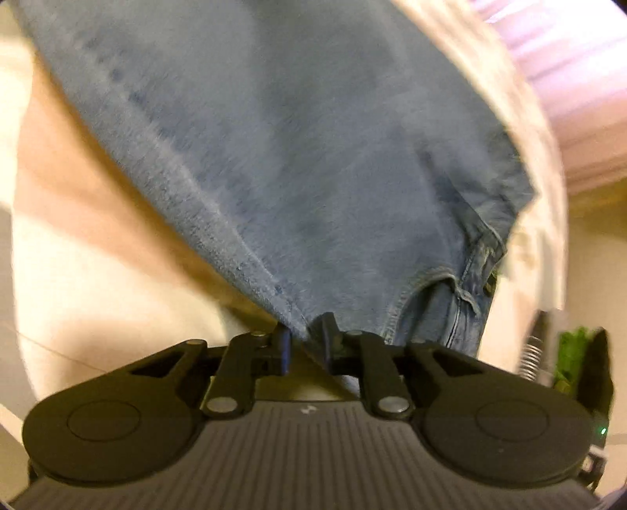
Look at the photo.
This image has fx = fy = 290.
the metal spring @ (529, 353) distance to camera:
36.2 cm.
point (84, 254) distance to camera:
12.4 cm.
point (452, 202) distance to camera:
24.9 cm.
point (554, 202) distance to camera:
57.6 cm.
